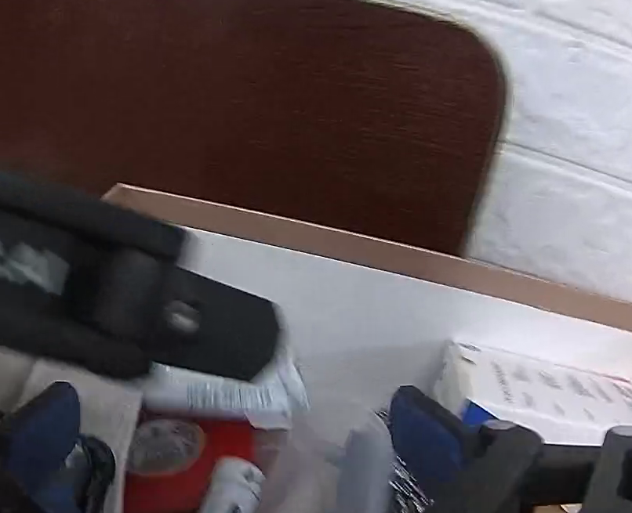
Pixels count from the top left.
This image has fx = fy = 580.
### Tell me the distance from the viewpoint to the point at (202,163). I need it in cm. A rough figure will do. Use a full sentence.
Measured from the camera, the point at (202,163) is 30 centimetres away.

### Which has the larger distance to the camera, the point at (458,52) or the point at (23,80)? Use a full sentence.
Checking the point at (458,52) against the point at (23,80), the farther from the camera turns out to be the point at (23,80).

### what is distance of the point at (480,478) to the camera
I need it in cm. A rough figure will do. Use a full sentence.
From the viewpoint of this photo, the point at (480,478) is 8 centimetres away.

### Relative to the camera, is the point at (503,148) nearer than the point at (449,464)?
Nope.

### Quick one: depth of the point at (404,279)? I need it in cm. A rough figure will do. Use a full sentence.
The estimated depth of the point at (404,279) from the camera is 27 centimetres.

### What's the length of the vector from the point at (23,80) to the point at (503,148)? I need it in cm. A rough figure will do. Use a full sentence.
The actual distance between the point at (23,80) and the point at (503,148) is close to 28 centimetres.

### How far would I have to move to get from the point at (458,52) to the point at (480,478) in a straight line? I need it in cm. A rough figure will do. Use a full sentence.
The Euclidean distance from the point at (458,52) to the point at (480,478) measures 22 centimetres.

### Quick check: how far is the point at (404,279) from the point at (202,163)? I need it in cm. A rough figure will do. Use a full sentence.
The 3D distance between the point at (404,279) and the point at (202,163) comes to 12 centimetres.

